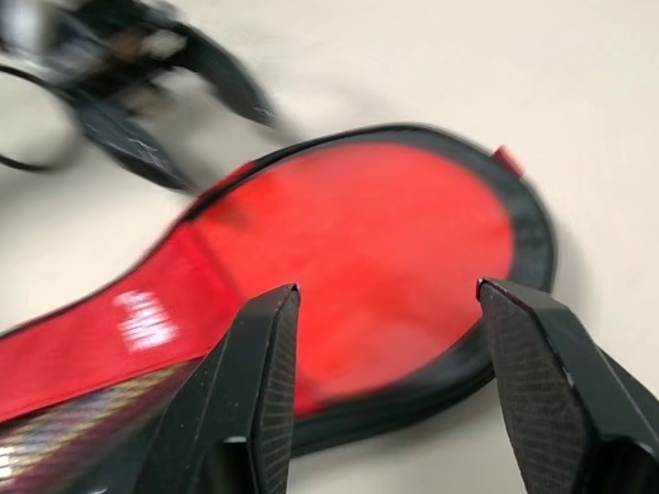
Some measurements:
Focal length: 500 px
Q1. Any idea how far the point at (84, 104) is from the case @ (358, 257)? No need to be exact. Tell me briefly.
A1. ~161 mm

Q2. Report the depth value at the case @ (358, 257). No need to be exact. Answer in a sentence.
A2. I'd say 247 mm.

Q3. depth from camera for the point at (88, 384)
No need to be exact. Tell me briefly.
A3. About 212 mm.

